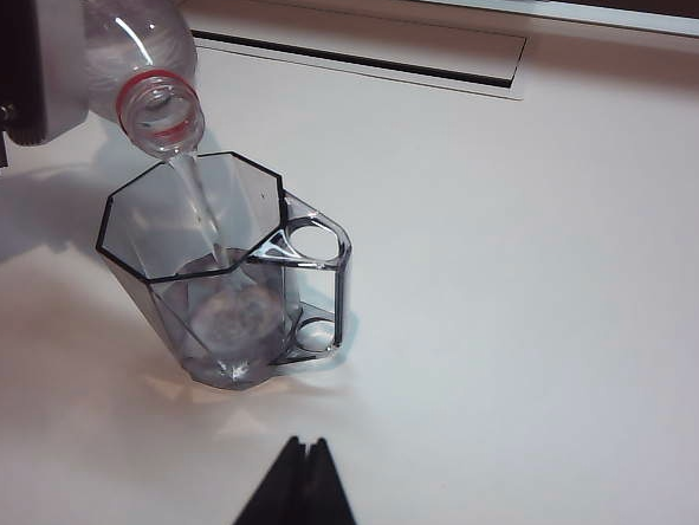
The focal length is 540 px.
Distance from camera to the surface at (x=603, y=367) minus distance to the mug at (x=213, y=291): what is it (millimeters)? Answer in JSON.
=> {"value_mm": 67}
